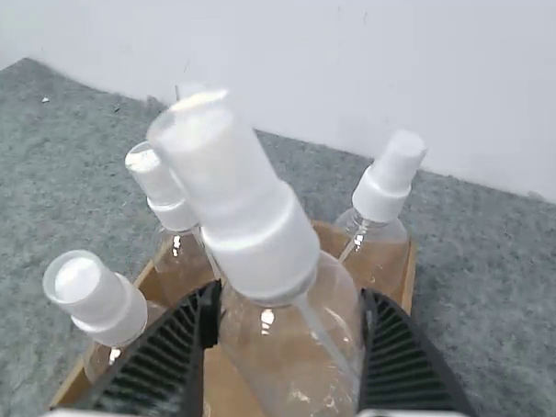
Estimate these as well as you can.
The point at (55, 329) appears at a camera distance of 0.281 meters.
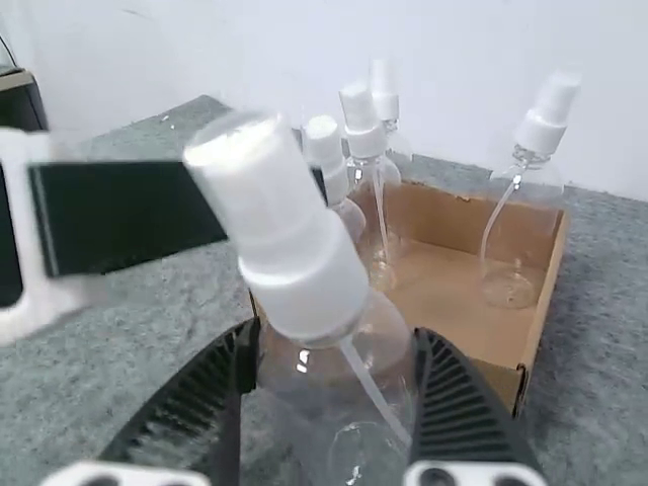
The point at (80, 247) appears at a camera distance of 0.102 meters.
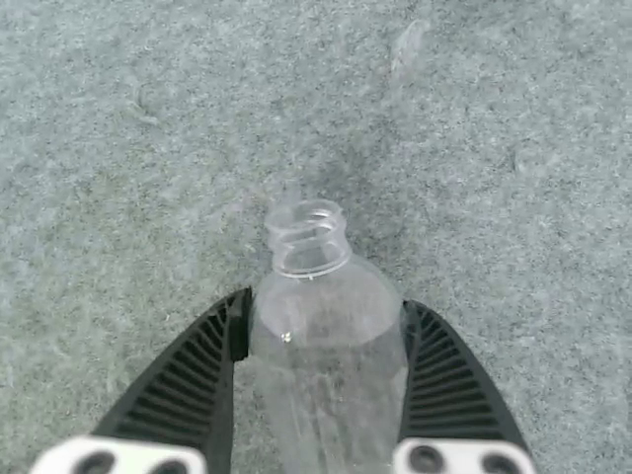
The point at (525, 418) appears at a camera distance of 0.217 meters.
